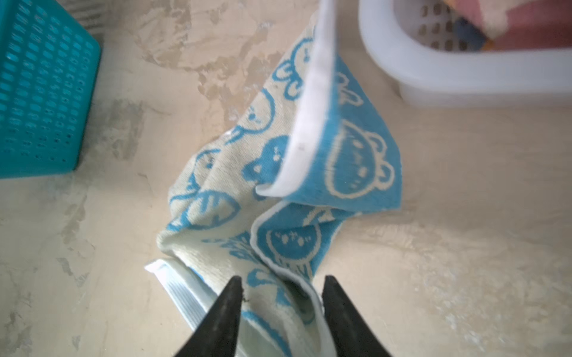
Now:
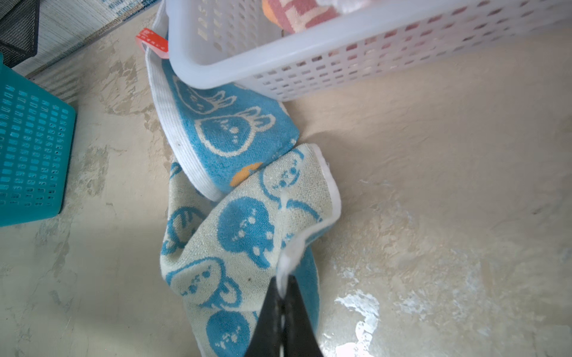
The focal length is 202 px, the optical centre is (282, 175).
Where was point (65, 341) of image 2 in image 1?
[77, 318]
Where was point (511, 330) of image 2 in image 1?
out of view
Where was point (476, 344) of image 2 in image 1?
out of view
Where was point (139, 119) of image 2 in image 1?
[191, 78]
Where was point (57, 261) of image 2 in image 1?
[68, 225]
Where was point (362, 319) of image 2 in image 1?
out of view
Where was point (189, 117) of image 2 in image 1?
[333, 112]
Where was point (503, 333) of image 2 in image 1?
out of view
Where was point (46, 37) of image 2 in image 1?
out of view
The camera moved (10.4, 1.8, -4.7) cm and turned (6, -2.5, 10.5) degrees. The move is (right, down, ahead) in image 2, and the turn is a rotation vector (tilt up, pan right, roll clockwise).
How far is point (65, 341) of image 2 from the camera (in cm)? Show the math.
Same point in image 1: (77, 318)
Lens distortion: small, but non-square pixels can throw off triangulation
Estimated depth ~ 30.1 cm
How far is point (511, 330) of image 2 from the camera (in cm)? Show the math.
Same point in image 1: out of view, so can't triangulate
Estimated depth ~ 13.3 cm
